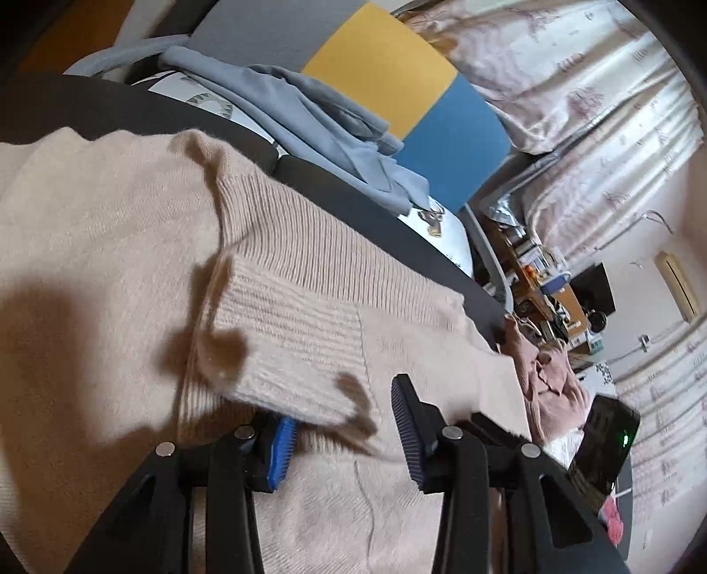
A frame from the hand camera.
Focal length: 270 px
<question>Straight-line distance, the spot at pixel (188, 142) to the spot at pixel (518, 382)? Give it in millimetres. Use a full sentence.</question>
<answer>The actual distance between the spot at pixel (188, 142) and the spot at pixel (518, 382) is close to 446 millimetres.</answer>
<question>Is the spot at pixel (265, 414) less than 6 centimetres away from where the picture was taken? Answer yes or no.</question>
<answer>No.</answer>
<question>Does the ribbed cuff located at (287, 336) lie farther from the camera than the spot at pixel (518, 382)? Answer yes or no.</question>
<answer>No.</answer>
